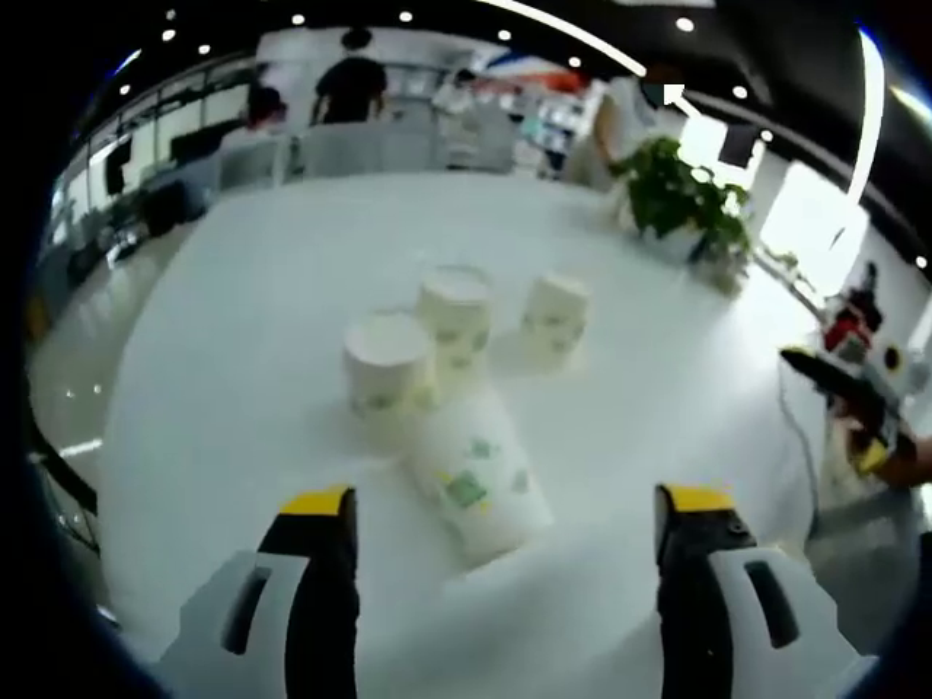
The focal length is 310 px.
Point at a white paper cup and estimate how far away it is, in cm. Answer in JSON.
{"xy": [555, 321], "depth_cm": 25.8}
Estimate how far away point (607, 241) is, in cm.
65.2
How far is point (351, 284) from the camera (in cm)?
33.4
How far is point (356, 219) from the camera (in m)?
0.48
